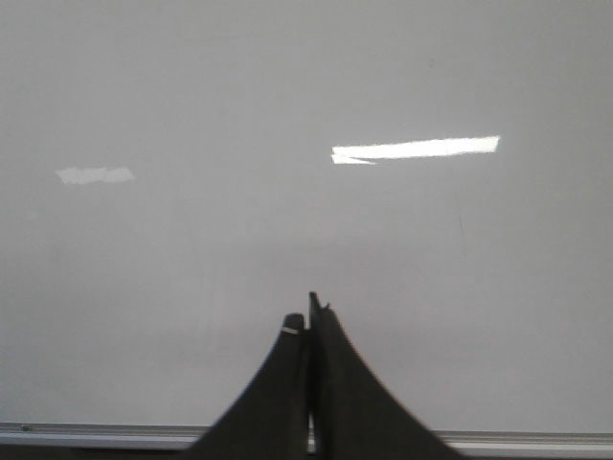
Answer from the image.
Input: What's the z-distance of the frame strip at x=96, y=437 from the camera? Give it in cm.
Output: 39.9
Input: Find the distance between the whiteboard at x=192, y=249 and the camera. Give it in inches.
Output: 14.6
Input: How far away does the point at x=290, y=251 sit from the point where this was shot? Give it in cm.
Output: 35.9
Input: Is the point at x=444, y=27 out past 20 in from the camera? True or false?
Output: false
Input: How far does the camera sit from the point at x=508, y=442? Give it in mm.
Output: 351
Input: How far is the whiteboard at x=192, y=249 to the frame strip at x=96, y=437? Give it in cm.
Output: 18.3
